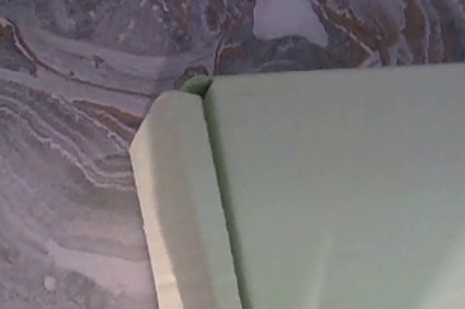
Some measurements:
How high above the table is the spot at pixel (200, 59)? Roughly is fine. approximately 0 mm
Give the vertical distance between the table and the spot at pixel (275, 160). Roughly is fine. approximately 33 mm
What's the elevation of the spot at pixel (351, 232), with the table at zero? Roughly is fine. approximately 35 mm
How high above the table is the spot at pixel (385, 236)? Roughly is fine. approximately 36 mm
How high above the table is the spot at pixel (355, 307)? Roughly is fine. approximately 36 mm
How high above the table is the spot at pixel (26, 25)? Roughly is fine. approximately 0 mm
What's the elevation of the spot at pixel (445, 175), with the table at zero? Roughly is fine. approximately 36 mm
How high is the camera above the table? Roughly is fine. approximately 128 mm
